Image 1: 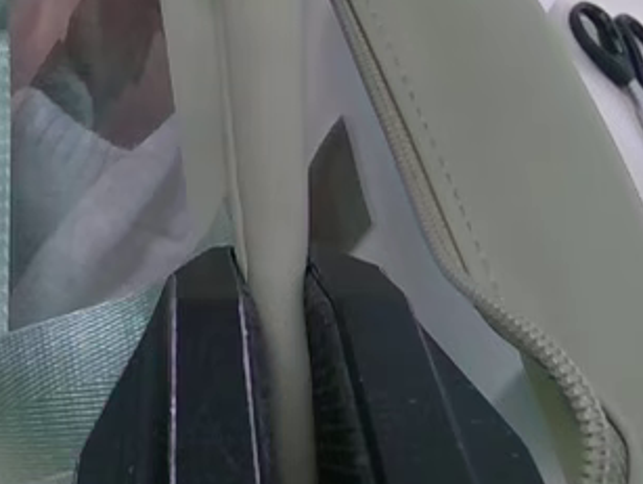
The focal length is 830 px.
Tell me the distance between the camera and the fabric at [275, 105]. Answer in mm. 91 mm.
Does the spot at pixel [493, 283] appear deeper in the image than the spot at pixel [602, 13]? No.
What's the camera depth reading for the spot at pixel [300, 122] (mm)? 90 mm.
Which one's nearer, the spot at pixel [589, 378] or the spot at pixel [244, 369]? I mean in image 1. The spot at pixel [244, 369].
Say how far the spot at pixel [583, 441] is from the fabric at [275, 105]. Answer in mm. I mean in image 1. 46 mm.
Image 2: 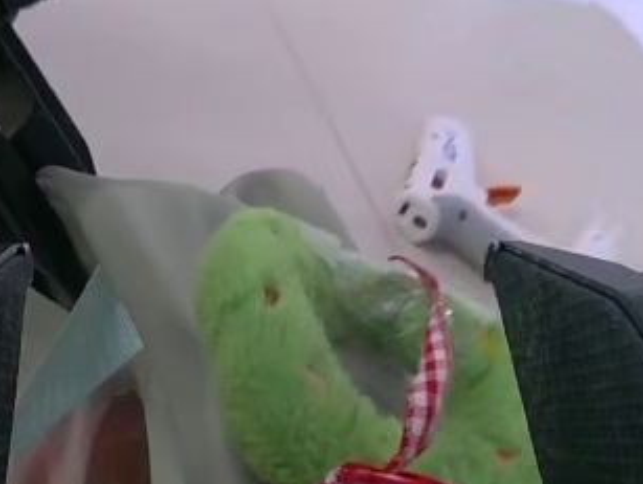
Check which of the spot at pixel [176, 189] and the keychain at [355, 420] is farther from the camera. The spot at pixel [176, 189].
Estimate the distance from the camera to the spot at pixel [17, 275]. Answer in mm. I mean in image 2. 96 mm.
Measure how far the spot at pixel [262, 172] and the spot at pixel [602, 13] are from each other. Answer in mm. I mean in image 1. 481 mm.
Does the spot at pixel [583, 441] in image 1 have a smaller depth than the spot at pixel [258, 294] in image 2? Yes.
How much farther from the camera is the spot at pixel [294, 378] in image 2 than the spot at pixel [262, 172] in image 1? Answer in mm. 47 mm.
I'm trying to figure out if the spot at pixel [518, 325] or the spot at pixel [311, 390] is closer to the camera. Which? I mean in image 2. The spot at pixel [518, 325].
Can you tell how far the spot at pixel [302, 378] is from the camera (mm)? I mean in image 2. 136 mm.
